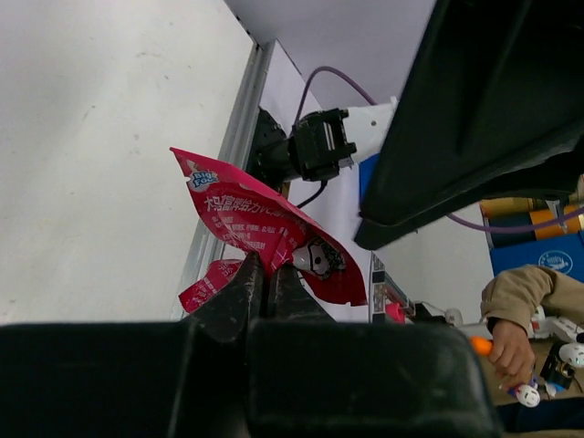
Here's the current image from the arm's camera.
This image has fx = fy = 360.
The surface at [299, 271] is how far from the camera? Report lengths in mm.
131 millimeters

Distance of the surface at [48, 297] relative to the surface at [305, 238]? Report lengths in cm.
23.9 centimeters

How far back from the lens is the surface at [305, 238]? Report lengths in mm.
127 millimeters

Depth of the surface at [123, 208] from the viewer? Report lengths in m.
0.337 meters

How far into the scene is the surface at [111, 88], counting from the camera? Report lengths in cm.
35.3 centimeters

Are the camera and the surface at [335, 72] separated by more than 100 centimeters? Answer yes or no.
No

